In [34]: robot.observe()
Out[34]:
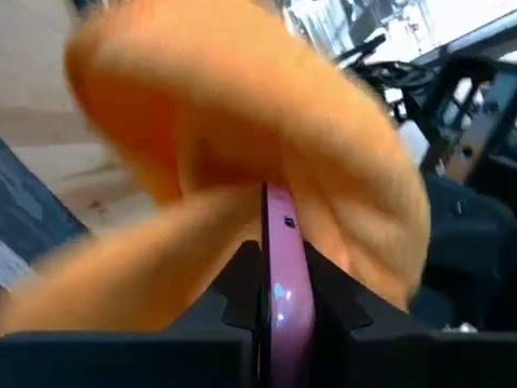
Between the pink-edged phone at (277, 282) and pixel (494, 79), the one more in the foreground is the pink-edged phone at (277, 282).
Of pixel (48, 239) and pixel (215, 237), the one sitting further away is pixel (48, 239).
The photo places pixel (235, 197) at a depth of twelve centimetres.
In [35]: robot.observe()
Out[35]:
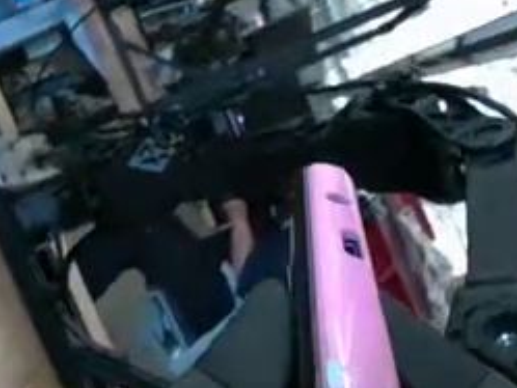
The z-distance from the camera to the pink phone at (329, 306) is eight centimetres.
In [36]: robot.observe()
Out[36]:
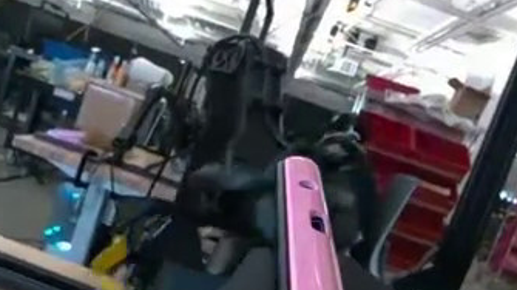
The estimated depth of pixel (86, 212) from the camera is two hundred twenty-six centimetres.
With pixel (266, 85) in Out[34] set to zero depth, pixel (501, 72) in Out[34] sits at six centimetres.
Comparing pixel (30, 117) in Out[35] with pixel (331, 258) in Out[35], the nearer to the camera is pixel (331, 258) in Out[35].
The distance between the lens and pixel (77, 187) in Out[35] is sixty-two centimetres.
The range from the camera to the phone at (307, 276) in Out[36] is eight centimetres.
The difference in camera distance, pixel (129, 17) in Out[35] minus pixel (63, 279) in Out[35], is one hundred sixty-six centimetres.
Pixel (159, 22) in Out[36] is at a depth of five hundred twenty centimetres.
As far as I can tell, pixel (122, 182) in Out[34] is fifty-three centimetres from the camera.
